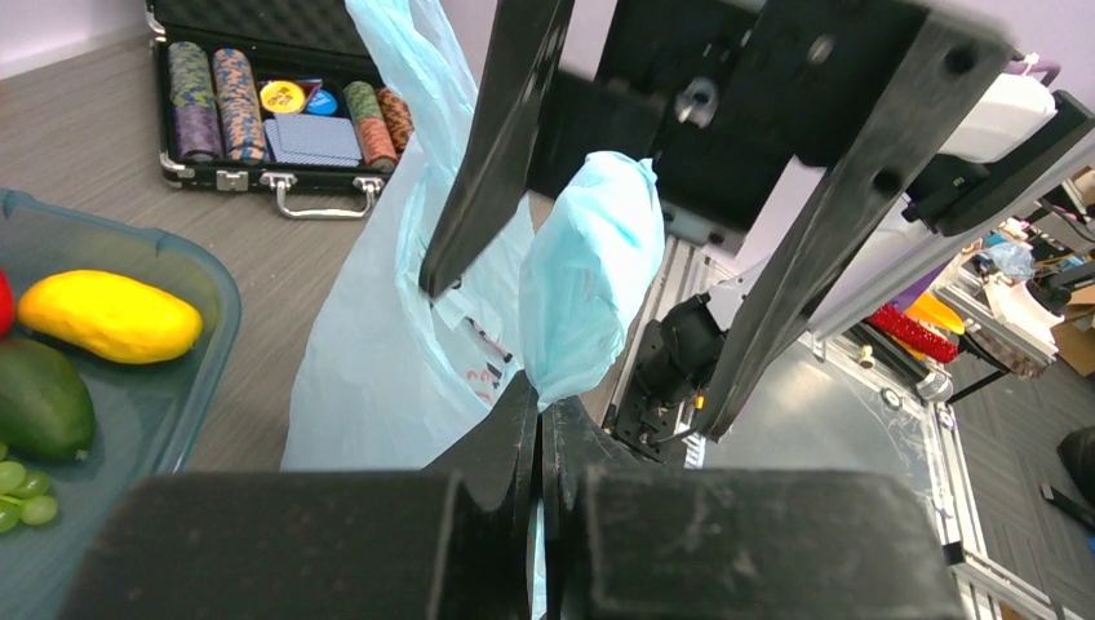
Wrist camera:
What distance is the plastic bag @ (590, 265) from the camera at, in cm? 10.5 centimeters
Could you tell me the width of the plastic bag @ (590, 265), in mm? 25 millimeters
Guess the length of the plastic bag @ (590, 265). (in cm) 5.1 centimeters
